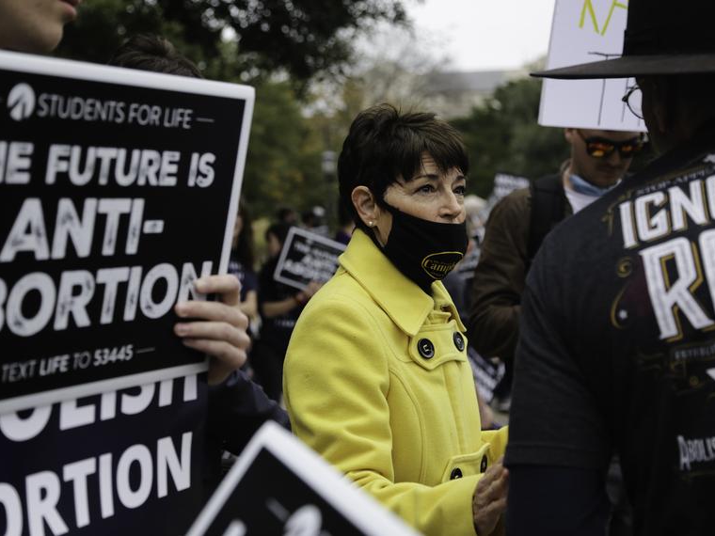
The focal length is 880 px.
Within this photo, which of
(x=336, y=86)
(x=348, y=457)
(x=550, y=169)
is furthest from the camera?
(x=550, y=169)

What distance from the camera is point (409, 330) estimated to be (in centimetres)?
241

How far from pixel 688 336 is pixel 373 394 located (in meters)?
0.94

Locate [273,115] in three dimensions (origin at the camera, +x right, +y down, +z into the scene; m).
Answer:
(-3.28, -5.96, 34.39)

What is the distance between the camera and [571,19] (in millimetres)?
3239

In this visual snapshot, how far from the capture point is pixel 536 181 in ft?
13.4

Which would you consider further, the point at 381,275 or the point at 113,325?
the point at 381,275

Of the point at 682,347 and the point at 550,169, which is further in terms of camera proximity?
the point at 550,169

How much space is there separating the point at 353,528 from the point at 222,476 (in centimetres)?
142

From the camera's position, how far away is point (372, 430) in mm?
2213

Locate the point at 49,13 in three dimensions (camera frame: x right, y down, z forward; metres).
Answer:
(-0.60, -0.49, 1.70)

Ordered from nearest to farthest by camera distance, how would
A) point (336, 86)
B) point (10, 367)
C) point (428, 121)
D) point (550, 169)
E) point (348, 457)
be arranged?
point (10, 367)
point (348, 457)
point (428, 121)
point (336, 86)
point (550, 169)

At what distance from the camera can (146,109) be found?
1.57 m

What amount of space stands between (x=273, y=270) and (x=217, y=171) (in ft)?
19.7

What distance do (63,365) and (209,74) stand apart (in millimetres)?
14197

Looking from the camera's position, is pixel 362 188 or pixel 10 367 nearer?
pixel 10 367

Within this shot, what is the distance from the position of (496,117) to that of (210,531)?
1785 inches

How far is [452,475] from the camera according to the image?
2.34m

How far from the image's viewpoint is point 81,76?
146 cm

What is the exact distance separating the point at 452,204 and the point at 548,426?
1.13 meters

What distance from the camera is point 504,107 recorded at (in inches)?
1760

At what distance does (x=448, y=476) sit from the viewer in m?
2.33

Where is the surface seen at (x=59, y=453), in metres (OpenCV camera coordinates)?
(-0.53, 0.33, 1.57)
